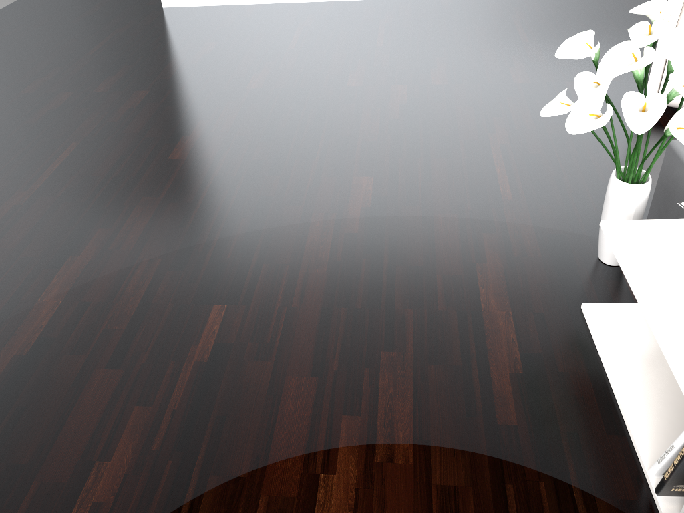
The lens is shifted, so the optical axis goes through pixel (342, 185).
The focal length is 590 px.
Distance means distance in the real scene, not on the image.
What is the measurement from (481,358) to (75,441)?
1041 mm

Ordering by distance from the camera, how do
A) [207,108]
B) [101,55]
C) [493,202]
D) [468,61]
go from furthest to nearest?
[101,55] > [468,61] > [207,108] > [493,202]

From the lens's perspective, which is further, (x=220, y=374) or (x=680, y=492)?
(x=220, y=374)

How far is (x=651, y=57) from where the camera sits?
1.35 meters

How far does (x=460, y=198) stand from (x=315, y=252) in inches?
23.3

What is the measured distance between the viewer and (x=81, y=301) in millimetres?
1846

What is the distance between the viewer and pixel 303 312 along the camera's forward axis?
1.74 metres

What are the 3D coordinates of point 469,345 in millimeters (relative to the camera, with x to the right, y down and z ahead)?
(346, 435, 1600)

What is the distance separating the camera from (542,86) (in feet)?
9.50

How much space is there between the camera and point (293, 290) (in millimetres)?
1824

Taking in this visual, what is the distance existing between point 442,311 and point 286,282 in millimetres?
494

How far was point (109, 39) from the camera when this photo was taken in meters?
3.91

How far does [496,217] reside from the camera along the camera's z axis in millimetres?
2058

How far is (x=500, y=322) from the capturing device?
65.4 inches

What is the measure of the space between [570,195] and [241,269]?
1203mm

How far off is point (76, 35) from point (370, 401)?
3544 millimetres

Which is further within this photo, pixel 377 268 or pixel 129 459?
pixel 377 268

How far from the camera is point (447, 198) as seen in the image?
7.12ft

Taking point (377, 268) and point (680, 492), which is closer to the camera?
point (680, 492)

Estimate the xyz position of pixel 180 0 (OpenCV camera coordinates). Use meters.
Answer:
(-1.21, -1.39, 4.40)

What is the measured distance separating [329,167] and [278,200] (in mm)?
286

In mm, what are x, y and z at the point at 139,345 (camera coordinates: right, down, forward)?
(-579, 456, 1679)

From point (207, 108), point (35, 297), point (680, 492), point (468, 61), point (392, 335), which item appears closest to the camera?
point (680, 492)
